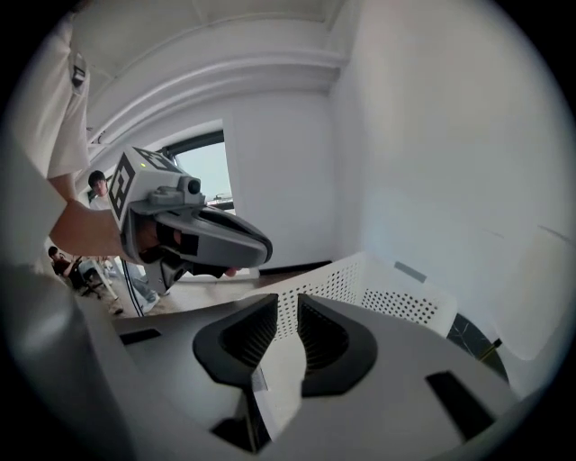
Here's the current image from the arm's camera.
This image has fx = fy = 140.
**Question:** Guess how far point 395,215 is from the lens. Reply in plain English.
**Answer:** 0.59 meters or so.

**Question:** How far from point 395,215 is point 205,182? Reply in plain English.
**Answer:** approx 1.93 meters

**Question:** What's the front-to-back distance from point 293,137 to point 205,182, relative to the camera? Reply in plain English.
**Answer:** By about 0.36 meters.

